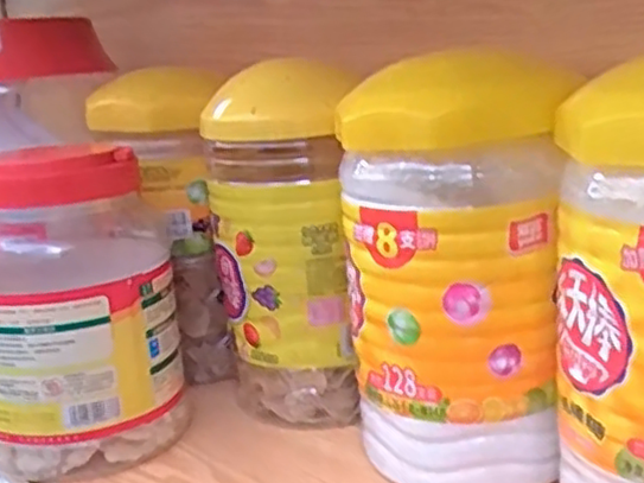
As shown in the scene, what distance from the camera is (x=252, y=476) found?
52.4 centimetres

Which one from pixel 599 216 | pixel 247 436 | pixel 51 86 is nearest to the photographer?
pixel 599 216

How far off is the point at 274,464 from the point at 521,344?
0.653 ft

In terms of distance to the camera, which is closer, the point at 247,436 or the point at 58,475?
the point at 58,475

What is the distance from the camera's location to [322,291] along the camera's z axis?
21.34 inches

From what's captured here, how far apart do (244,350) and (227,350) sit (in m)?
0.086

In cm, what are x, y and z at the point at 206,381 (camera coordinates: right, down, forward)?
(-10.0, 12.2, 67.5)

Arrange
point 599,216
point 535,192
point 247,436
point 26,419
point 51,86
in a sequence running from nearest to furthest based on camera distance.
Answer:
point 599,216
point 535,192
point 26,419
point 247,436
point 51,86

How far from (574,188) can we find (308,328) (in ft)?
0.750

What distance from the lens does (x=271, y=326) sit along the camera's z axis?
557 mm

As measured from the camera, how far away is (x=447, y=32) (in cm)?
56.9

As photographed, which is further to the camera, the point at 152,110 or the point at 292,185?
the point at 152,110

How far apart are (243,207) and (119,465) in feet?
0.656

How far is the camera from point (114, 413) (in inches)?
20.46

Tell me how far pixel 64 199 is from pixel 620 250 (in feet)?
1.156

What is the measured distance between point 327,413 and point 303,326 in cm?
7.6

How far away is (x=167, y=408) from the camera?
55.6 cm

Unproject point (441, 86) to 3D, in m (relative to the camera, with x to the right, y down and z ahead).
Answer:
(0.064, -0.083, 0.425)

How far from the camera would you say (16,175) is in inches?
20.50

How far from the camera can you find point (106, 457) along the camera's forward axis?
527mm

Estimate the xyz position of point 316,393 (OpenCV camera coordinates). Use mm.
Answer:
(-4, 112, 575)

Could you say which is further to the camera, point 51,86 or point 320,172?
point 51,86

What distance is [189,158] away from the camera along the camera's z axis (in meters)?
0.632
